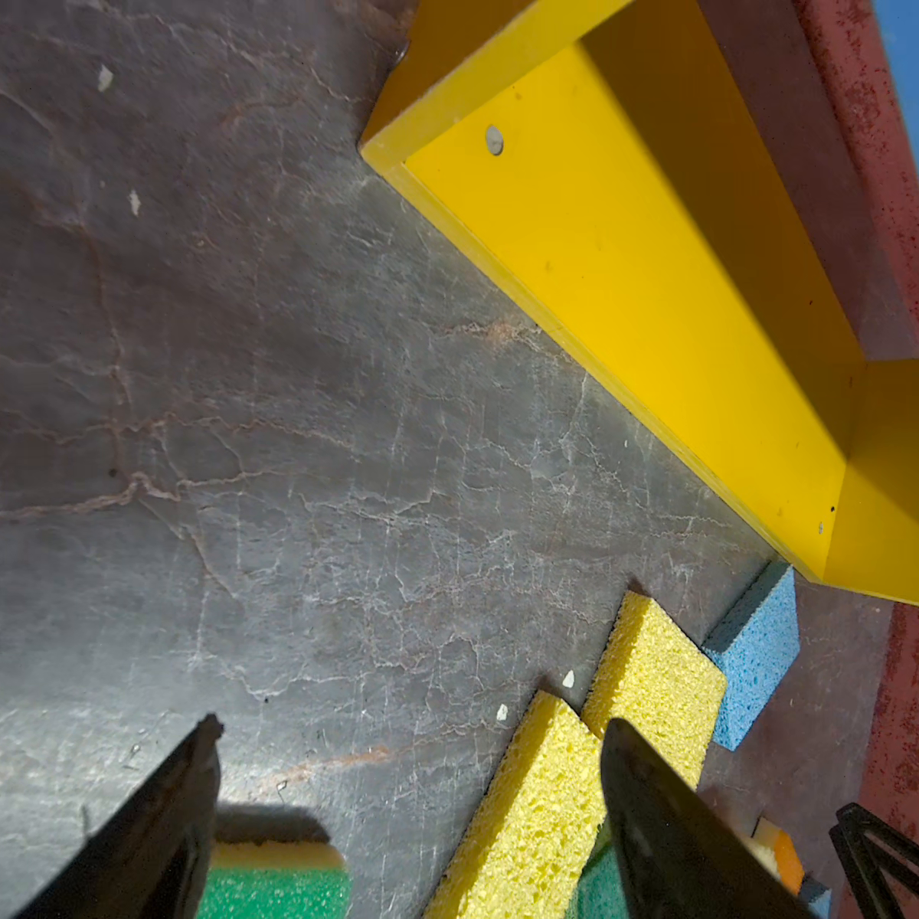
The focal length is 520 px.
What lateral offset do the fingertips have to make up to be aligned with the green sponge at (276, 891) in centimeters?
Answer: Left: 4.0 centimetres
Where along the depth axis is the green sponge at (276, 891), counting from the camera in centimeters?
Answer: 15.8 centimetres
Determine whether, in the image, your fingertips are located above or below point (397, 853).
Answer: Above
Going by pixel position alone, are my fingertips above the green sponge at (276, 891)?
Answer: Yes
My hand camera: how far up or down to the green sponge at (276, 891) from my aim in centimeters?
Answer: Down: 9.4 centimetres
